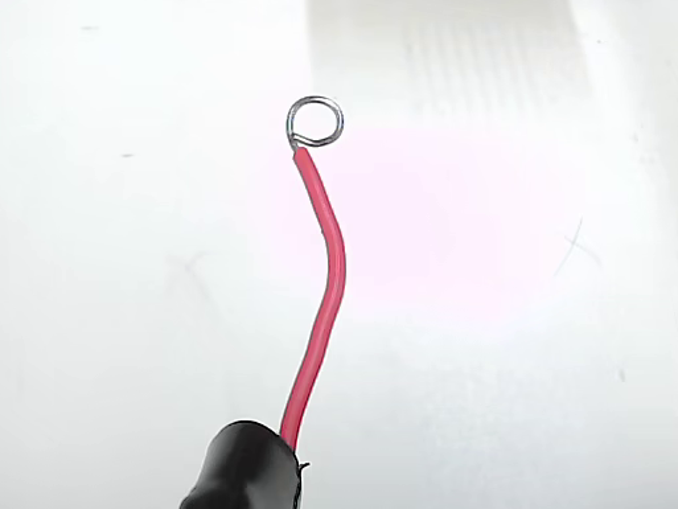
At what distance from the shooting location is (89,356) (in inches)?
9.55

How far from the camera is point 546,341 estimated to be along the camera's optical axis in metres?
0.244

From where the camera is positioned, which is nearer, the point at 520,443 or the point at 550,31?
the point at 520,443

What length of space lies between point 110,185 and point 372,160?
0.078 meters

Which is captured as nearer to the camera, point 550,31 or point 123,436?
point 123,436

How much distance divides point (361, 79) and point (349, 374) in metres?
0.095

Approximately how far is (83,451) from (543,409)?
4.87 inches

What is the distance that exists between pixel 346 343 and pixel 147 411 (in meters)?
0.057

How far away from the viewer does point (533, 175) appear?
0.266 meters

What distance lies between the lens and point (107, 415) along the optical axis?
23.5cm

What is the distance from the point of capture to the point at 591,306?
0.248 meters

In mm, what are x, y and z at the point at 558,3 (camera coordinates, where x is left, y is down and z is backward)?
(-75, -87, -295)

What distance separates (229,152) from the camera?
27.0cm

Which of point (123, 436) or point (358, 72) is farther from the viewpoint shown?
point (358, 72)

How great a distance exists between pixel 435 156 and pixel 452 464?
3.63 inches

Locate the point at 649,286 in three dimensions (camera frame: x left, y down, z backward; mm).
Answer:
(-90, 9, -250)

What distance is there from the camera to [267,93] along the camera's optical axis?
0.279 meters

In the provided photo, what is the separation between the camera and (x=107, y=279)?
0.252 m

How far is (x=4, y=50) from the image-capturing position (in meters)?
0.289

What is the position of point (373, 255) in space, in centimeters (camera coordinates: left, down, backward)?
(-1.0, 0.0, -25.5)
